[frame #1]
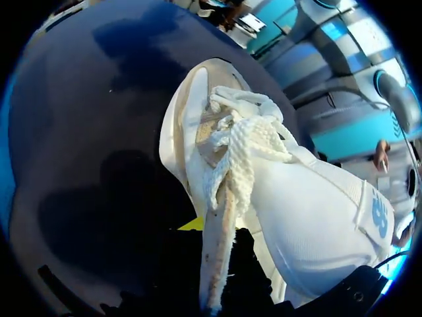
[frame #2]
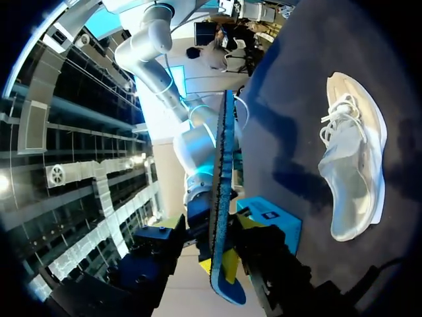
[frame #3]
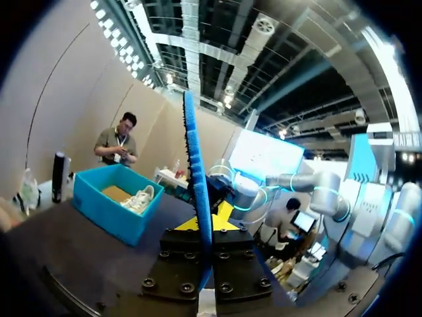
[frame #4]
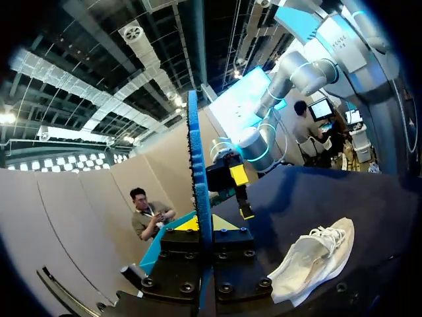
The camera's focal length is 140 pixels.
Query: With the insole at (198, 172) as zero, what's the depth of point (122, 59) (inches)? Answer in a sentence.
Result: Point (122, 59) sits 102.6 inches further back.
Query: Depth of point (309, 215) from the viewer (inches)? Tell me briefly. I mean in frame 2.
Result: Roughly 12.3 inches.
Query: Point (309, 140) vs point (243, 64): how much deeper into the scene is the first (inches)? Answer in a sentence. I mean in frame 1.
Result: Point (309, 140) sits 3.3 inches further back.
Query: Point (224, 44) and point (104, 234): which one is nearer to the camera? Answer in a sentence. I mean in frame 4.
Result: Point (104, 234) is in front.
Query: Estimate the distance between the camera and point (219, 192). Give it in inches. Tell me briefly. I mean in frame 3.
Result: Roughly 13.1 inches from the viewpoint.
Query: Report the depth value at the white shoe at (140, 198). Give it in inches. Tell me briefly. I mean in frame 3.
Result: About 21.2 inches.
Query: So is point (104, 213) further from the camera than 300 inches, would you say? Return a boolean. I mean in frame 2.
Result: false
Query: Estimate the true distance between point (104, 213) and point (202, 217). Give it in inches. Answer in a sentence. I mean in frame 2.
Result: That's roughly 202.9 inches.
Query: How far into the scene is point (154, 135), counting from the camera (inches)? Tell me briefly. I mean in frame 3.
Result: 100.0 inches, roughly.
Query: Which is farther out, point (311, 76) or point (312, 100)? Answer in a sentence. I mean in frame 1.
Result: Point (312, 100) is the farther one.
